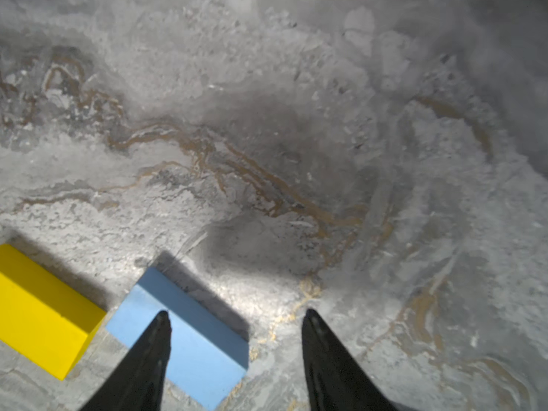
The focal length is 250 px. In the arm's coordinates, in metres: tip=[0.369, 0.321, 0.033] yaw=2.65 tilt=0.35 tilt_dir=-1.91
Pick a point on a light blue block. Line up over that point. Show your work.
Light blue block: at (197, 354)
Spot straight below the gripper: (244, 291)
Gap right in the image ≈ -0.020 m
Gap up in the image ≈ -0.020 m
Image right, in the arm's axes = (cos(yaw), sin(yaw)) = (cos(2.65), sin(2.65)) = (-0.882, 0.472)
Image up, in the arm's axes = (-sin(yaw), cos(yaw)) = (-0.472, -0.882)
Move = gap right × image right + gap up × image up = -0.020 × (-0.882, 0.472) + (-0.020) × (-0.472, -0.882) = (0.027, 0.008) m
New position = tip + move = (0.369, 0.321) + (0.027, 0.008) = (0.396, 0.329) m
Distance to move = √(0.027² + 0.008²) = 0.028 m
Lined up already (within 0.02 m)? 0.028 ≥ 0.02, so no
